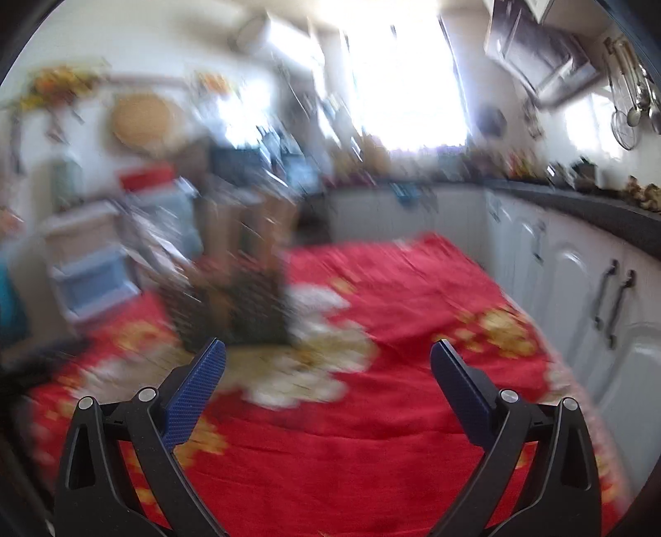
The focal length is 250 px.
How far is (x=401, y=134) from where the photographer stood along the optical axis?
2.175 m

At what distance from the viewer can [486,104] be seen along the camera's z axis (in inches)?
63.73

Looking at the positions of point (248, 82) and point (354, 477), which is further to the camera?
point (248, 82)

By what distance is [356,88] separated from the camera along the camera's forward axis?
2181 mm

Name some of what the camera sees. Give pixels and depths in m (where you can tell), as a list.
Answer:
- basket (236, 306): 0.285 m
- dark counter (597, 211)

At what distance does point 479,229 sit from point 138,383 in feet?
6.560

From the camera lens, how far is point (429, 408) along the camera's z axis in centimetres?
18.5

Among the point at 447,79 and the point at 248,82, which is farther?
the point at 447,79

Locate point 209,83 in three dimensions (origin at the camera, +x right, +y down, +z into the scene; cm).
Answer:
(-82.6, -131.5, 125.7)

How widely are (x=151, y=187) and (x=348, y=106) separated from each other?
84.80 inches

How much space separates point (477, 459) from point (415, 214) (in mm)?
1858

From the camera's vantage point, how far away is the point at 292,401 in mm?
221

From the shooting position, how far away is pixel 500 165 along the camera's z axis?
168.9cm

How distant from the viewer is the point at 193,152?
105.6 cm

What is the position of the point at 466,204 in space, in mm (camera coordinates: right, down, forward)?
(1007, -493, 1605)

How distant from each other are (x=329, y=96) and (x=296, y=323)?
101.20 inches

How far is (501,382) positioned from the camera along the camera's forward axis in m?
0.182

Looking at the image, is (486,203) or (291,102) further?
(291,102)
